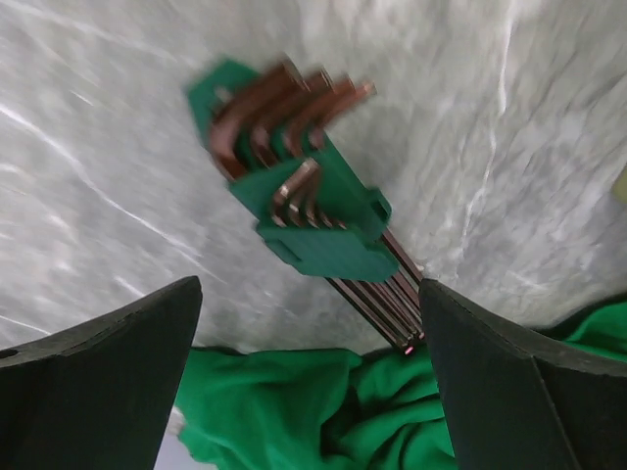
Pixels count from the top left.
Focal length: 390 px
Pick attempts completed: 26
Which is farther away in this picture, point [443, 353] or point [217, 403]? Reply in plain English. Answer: Checking point [443, 353] against point [217, 403], the farther from the camera turns out to be point [217, 403].
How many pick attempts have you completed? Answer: I have completed 26 pick attempts.
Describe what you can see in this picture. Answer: A set of dark brownish hex keys in a green holder lies on a grey marbled surface between two dark gripper fingers, with a crumpled green cloth nearby.
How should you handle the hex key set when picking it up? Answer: Grip it firmly around the holder so the keys stay in place.
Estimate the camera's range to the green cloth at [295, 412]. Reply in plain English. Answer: From where the picture was taken, the green cloth at [295, 412] is about 217 mm away.
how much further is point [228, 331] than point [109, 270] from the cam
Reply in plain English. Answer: The camera's distance to point [228, 331] is greater than its distance to point [109, 270] by 34 mm.
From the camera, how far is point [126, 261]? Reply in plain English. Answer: Relative to the camera, point [126, 261] sits at a depth of 196 mm.
